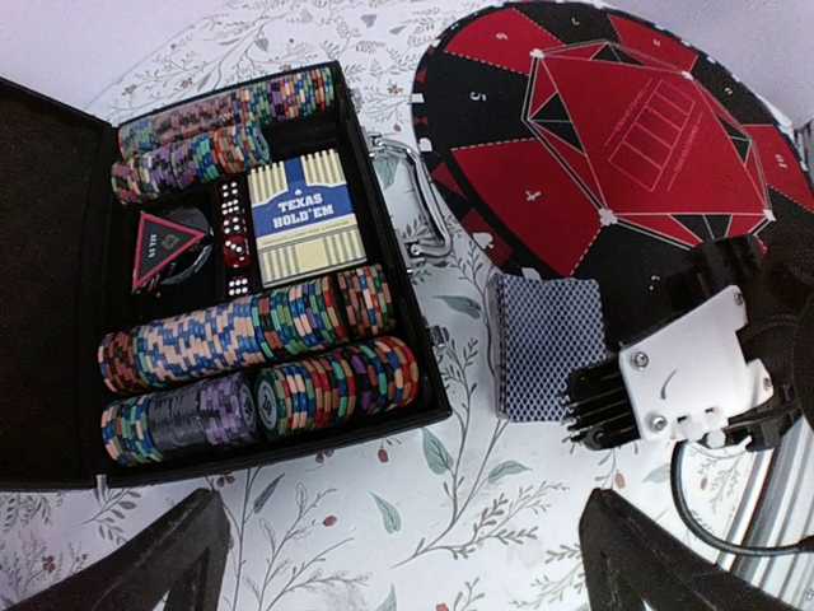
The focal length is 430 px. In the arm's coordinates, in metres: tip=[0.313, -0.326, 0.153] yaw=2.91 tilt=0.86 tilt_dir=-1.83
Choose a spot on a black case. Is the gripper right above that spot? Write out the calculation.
Black case: pixel (69, 234)
Spot straight below the gripper: (397, 497)
Offset right in the image ≈ -0.237 m
Offset up in the image ≈ 0.153 m
Image right, in the arm's axes = (cos(yaw), sin(yaw)) = (cos(2.91), sin(2.91)) = (-0.973, 0.230)
Image up, in the arm's axes = (-sin(yaw), cos(yaw)) = (-0.230, -0.973)
Move = offset right × image right + offset up × image up = -0.237 × (-0.973, 0.230) + 0.153 × (-0.230, -0.973) = (0.195, -0.203) m
Goal = tip + move = (0.313, -0.326) + (0.195, -0.203) = (0.508, -0.529) m
Distance to move = √(0.195² + (-0.203)²) = 0.281 m
Lined up (within 0.02 m)? 0.281 ≥ 0.02, so no
